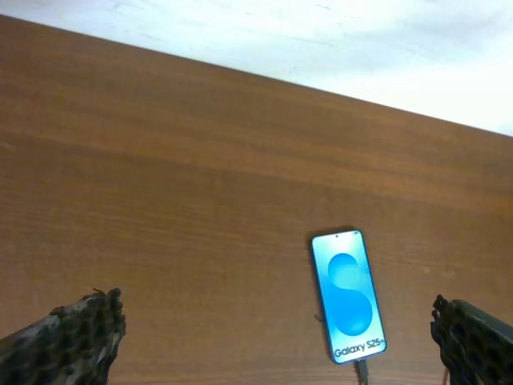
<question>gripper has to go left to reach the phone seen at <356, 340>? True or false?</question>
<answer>False</answer>
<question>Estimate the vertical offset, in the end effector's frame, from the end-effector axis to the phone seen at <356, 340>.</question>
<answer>Down: 28.4 cm</answer>
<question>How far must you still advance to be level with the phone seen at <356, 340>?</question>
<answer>About 23.7 cm</answer>
